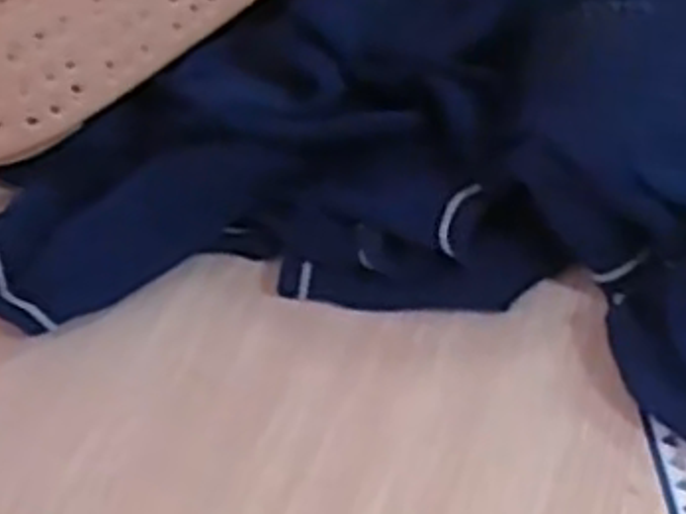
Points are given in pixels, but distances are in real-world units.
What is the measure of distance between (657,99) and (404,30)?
0.096m

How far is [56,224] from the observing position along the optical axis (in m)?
0.397

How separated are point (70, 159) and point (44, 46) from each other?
5.1 centimetres

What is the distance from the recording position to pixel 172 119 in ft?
1.369

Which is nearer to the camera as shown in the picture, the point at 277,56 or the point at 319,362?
the point at 319,362

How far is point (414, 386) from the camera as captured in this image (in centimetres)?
37.4

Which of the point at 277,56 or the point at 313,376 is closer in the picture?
the point at 313,376

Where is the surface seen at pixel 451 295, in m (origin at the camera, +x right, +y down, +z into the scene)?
(0.034, 0.012, 0.390)

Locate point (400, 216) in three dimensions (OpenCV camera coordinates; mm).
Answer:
(18, -13, 388)

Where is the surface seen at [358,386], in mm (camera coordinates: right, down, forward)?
(4, 40, 375)

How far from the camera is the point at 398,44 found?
16.72 inches

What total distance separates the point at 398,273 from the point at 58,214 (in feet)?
0.381

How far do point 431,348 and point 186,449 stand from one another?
0.275 feet

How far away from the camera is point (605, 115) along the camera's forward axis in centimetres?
37.1

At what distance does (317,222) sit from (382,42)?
2.91 inches

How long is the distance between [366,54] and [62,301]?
0.447ft

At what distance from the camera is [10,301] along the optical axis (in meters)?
0.386

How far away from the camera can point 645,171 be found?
36.8 centimetres

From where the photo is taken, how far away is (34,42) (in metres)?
0.388

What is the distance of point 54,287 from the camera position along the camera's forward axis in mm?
391
